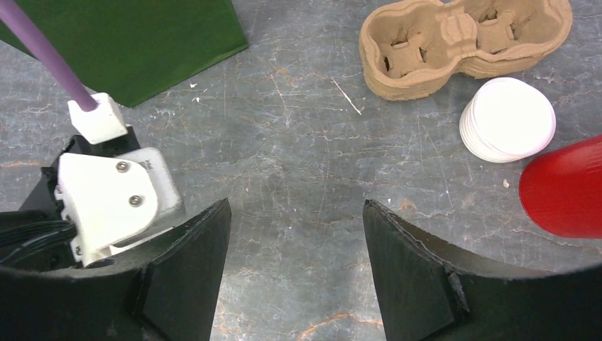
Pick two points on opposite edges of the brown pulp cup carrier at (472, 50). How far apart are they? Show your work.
Physical size: about 20.0 cm
Endpoints: (360, 50), (554, 50)
Size in pixels = 554 - 360 = 194 px
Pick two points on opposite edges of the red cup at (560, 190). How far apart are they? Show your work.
Physical size: about 9.9 cm
Endpoints: (560, 149), (560, 236)
Size in pixels = 236 - 149 = 87 px
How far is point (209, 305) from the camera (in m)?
0.113
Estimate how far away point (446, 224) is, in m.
0.381
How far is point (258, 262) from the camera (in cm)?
40.6
